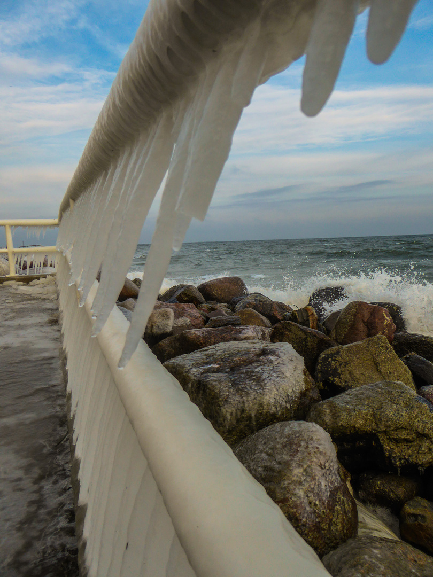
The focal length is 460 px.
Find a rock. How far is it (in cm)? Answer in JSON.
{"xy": [246, 384], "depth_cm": 281.8}
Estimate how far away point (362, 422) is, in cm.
294.4
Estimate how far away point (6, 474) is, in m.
2.067
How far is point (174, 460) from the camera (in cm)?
118.7
